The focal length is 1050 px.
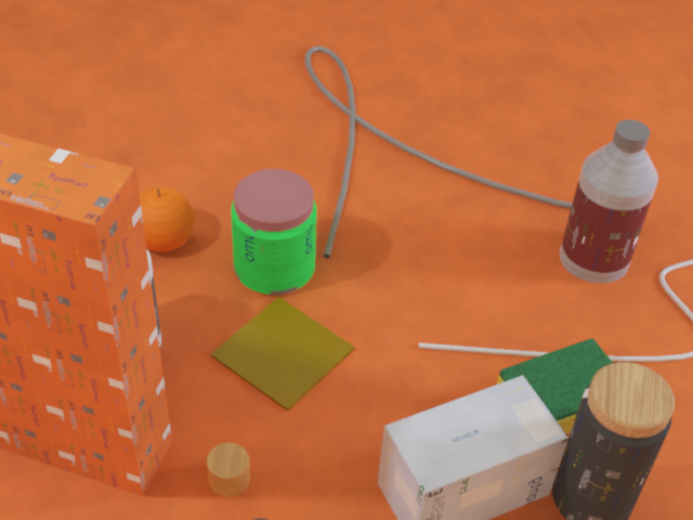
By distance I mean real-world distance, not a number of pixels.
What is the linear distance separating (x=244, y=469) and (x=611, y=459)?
28.4 cm

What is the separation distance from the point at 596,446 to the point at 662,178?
471mm

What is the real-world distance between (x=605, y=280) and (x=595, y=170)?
12.5 cm

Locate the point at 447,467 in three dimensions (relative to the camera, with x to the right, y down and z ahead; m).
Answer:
(0.075, 0.154, 0.787)

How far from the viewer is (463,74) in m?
1.27

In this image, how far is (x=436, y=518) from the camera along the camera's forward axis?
0.81m

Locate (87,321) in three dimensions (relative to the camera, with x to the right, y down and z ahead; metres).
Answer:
(-0.175, 0.041, 0.704)

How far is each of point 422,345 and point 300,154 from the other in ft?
0.97

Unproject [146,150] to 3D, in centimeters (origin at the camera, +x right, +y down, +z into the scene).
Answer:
(-22.0, -12.1, 115.3)

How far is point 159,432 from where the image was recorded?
0.85 metres

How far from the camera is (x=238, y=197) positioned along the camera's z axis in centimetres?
95.9

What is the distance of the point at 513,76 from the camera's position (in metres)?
1.28

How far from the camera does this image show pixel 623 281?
1.04m

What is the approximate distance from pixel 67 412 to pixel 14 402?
0.05 metres

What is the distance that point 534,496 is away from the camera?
860 mm

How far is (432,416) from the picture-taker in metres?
0.82

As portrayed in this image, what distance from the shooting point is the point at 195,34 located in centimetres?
131.3

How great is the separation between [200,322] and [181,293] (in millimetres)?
43
